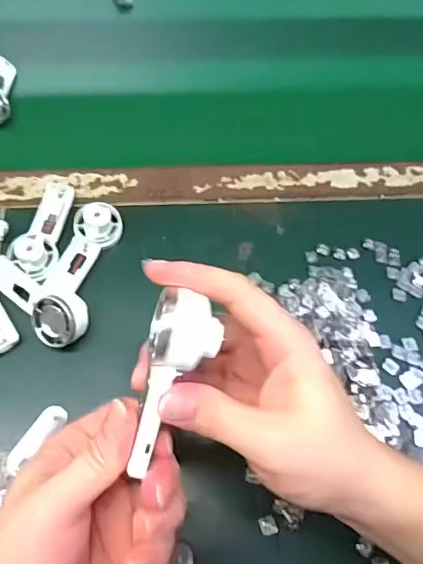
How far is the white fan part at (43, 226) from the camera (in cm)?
40.7
